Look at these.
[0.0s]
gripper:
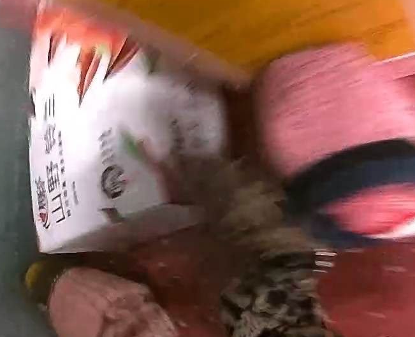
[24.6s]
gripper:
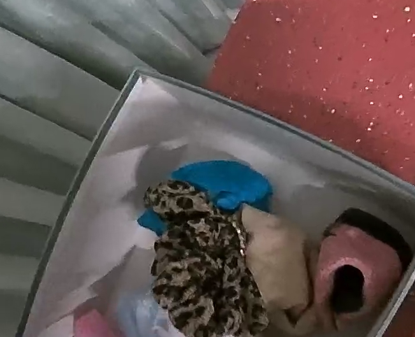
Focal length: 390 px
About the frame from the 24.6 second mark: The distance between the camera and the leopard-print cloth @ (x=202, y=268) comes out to 23.2 cm.
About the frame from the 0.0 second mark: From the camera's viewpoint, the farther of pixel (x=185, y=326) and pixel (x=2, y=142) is pixel (x=2, y=142).
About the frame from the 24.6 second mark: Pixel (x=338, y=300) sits 20.8 cm from the camera.
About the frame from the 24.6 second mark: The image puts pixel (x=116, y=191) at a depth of 29.4 cm.
